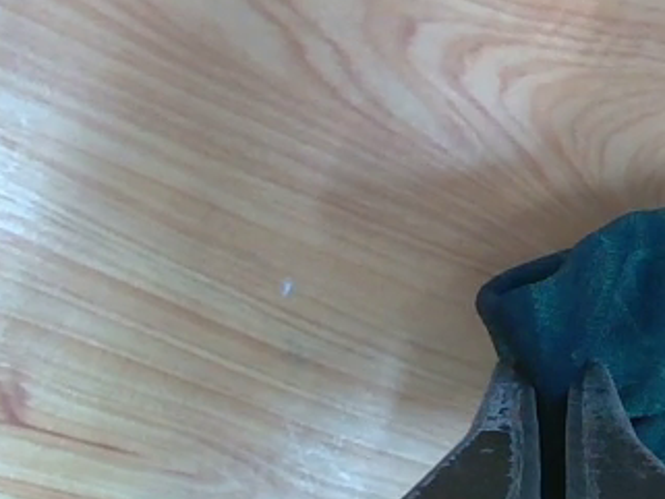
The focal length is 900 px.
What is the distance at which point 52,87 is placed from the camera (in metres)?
0.15

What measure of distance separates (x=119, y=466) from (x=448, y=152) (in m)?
0.08

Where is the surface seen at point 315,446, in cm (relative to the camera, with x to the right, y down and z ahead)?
(-0.2, 3.7, 17.3)

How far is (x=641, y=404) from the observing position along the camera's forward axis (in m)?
0.15

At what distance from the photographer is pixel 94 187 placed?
155 millimetres

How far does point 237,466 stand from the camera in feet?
0.56

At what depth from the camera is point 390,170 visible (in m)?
0.17

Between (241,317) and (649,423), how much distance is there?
7.7 cm

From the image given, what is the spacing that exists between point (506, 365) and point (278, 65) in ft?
0.21

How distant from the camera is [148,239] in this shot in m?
0.16

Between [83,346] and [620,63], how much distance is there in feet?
0.36

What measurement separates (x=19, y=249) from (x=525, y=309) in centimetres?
7.9

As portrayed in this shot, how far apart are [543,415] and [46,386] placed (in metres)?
0.09

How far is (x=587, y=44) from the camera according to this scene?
16.7 cm

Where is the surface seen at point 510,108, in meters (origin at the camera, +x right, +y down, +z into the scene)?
(0.034, -0.027, 0.167)

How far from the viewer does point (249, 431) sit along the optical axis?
17.0 cm

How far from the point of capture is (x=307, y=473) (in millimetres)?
174

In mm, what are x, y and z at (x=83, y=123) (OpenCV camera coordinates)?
(-37, -19, 153)
